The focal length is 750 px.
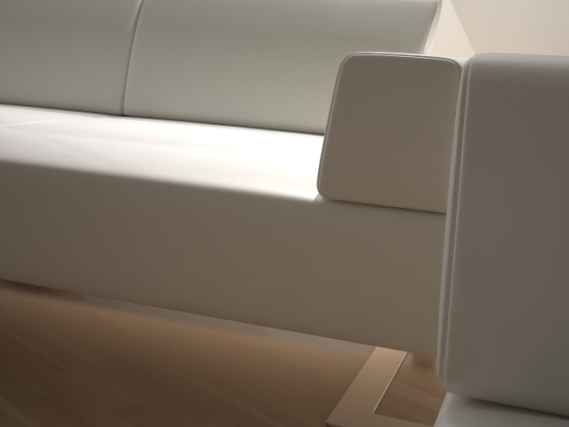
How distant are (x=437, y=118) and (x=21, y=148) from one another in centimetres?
69

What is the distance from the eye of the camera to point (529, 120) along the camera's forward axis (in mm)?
427

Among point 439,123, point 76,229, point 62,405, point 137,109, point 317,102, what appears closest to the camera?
point 439,123

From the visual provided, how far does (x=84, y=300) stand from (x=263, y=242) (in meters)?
0.81

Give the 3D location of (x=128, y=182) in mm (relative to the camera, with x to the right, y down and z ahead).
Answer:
(-229, -47, 1144)

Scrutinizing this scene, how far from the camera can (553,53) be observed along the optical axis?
2.03 metres

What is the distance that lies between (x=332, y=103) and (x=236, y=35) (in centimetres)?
77

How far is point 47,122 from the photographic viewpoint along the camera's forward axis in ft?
5.05

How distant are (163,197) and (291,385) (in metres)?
0.45

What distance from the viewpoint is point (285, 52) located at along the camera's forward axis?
167cm

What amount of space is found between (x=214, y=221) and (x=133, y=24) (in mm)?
900

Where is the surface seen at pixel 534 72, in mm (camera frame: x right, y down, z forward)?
(148, -82, 432)

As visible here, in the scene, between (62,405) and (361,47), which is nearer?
(62,405)

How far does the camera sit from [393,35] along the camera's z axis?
5.23ft

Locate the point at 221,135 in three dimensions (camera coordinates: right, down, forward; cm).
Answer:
(-12, -15, 147)

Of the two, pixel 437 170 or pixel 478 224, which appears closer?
pixel 478 224

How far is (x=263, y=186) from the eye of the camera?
1090 millimetres

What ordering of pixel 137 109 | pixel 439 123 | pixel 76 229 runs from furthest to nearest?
pixel 137 109 → pixel 76 229 → pixel 439 123

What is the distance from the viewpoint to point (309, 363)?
4.85 feet

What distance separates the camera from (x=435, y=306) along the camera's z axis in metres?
1.01

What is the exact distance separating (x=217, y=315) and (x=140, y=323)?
55cm

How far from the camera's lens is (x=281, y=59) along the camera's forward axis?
1.67 metres

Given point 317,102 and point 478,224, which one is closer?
point 478,224
